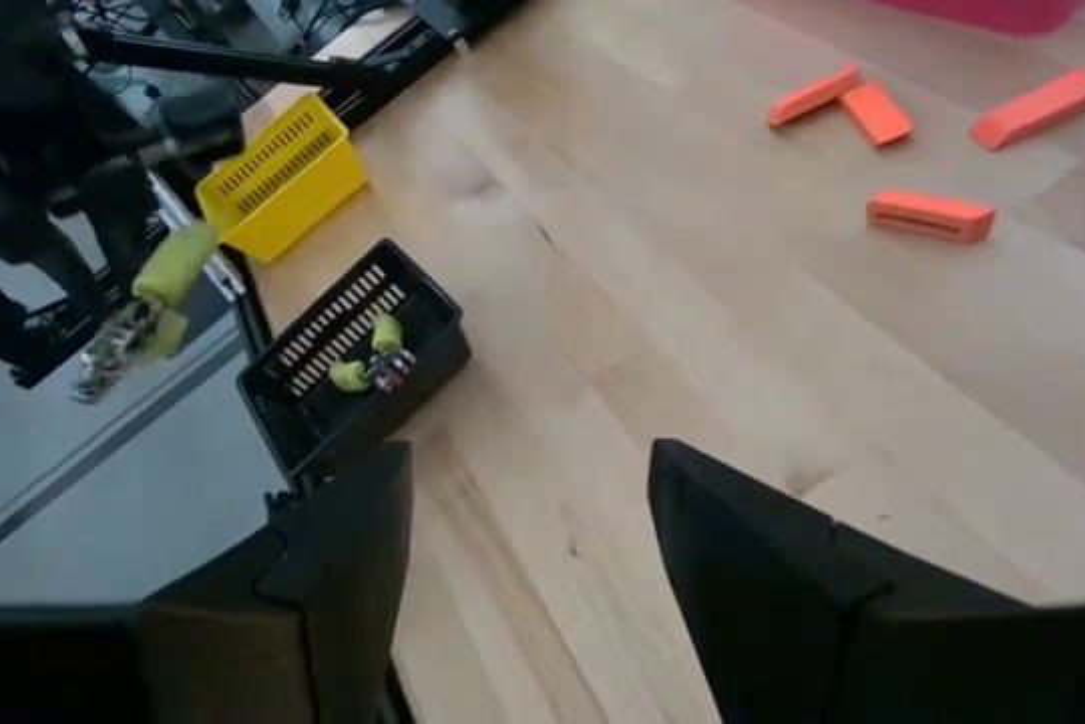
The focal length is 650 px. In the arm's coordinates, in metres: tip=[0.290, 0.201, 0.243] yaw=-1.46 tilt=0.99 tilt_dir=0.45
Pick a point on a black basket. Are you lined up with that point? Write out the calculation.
Black basket: at (286, 381)
Going straight down, the gripper lands at: (748, 652)
Offset right in the picture: about -0.287 m
Offset up in the picture: about 0.200 m
Picture right, in the arm's axes = (cos(yaw), sin(yaw)) = (cos(-1.46), sin(-1.46)) = (0.111, -0.994)
Picture up, in the arm's axes = (-sin(yaw), cos(yaw)) = (0.994, 0.111)
Move = offset right * picture right + offset up * picture up = -0.287 * (0.111, -0.994) + 0.200 * (0.994, 0.111) = (0.167, 0.307) m
Goal = tip + move = (0.290, 0.201) + (0.167, 0.307) = (0.457, 0.508) m
Distance to move = sqrt(0.167^2 + 0.307^2) = 0.349 m
Lined up (within 0.02 m)? 0.349 >= 0.02, so no
